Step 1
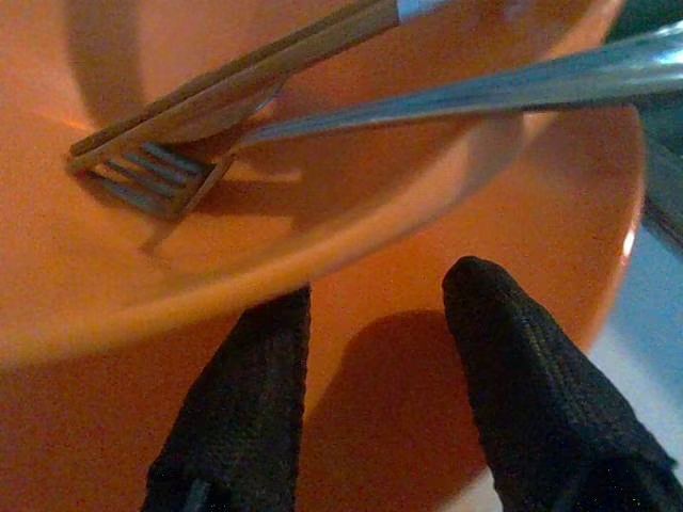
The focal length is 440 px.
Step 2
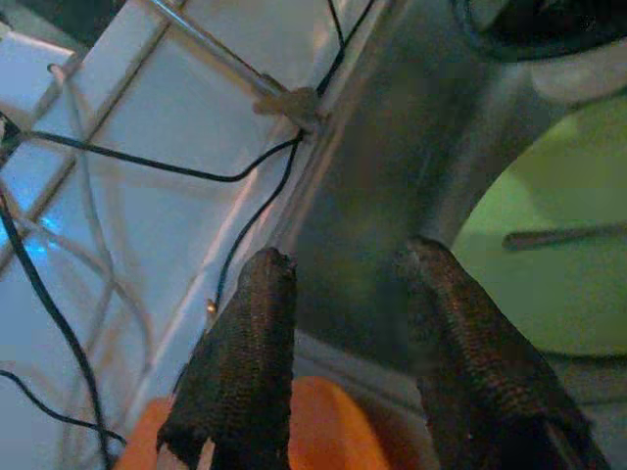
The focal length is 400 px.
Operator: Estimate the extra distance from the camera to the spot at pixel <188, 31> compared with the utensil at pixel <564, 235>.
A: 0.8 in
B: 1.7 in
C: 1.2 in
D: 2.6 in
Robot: D
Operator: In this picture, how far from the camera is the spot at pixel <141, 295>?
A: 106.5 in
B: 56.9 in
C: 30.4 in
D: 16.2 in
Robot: D
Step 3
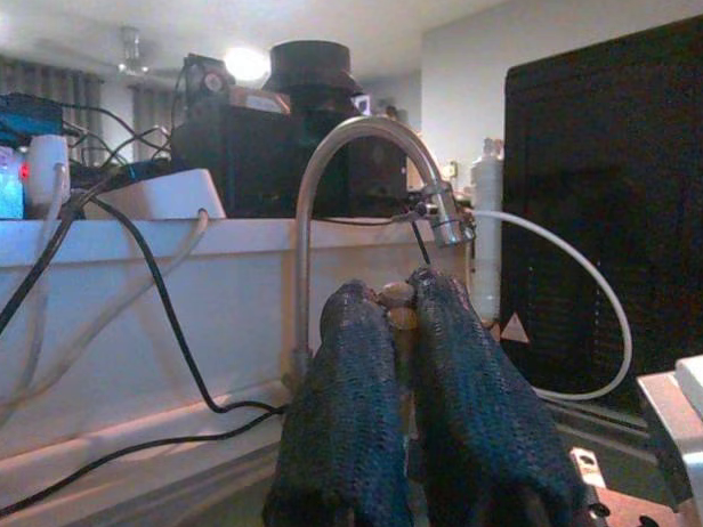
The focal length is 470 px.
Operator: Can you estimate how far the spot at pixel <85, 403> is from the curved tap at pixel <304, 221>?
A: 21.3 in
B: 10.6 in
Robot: B
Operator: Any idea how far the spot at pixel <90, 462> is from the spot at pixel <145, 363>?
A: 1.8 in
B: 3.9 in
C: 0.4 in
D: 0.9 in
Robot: B
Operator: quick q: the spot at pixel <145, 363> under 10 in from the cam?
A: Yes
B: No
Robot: B
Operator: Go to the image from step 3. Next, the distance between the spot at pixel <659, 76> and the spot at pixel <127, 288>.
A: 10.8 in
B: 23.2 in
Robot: B
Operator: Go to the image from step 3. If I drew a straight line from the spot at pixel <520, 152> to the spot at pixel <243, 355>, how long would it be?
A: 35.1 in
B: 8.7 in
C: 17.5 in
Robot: C
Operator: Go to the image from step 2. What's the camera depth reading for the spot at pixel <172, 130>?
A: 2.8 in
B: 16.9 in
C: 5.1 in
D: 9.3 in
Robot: B
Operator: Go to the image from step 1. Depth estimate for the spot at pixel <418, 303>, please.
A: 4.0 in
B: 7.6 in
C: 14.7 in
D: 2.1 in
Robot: A
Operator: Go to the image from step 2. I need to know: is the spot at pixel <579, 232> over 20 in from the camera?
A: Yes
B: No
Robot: B
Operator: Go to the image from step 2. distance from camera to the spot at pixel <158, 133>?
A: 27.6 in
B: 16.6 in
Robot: B
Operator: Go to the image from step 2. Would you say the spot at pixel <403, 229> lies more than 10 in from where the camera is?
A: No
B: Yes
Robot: B
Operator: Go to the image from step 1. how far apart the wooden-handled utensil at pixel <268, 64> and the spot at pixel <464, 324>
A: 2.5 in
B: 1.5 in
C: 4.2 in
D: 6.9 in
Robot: A
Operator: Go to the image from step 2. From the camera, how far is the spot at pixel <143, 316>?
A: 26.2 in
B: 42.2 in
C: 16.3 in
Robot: C
